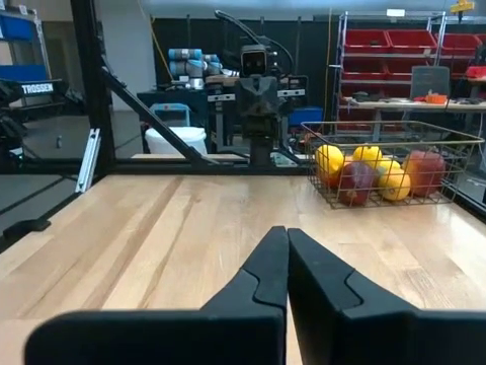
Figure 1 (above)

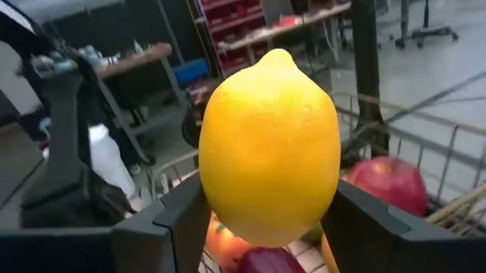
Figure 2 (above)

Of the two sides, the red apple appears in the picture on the right.
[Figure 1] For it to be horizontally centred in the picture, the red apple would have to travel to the left.
